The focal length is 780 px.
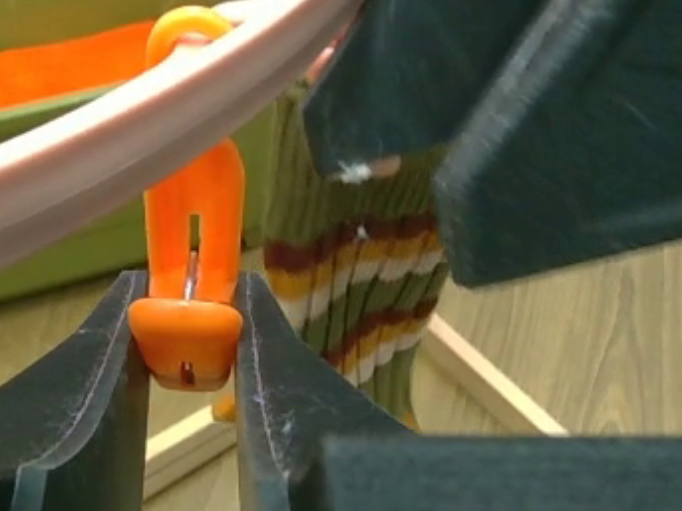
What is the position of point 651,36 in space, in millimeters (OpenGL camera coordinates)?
(29, 21, -77)

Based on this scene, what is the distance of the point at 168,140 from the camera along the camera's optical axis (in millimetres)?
89

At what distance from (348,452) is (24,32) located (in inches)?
27.69

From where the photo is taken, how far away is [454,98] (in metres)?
0.132

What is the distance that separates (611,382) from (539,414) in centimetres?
7.0

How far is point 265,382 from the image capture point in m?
0.092

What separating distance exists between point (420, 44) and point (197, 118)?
0.051 meters

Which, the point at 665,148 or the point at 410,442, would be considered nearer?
the point at 410,442

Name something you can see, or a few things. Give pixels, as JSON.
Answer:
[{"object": "orange clip", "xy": [189, 241]}]

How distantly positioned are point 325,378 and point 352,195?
5.9 cm

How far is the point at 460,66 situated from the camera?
13.1cm

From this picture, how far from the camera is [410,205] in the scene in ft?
0.503

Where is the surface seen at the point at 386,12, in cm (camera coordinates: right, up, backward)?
(0.7, 3.9, -12.6)

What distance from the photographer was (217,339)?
0.116m

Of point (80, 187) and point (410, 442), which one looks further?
point (80, 187)

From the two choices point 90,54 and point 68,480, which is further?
point 90,54

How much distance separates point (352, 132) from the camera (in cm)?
12.9

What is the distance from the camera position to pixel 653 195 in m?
0.081
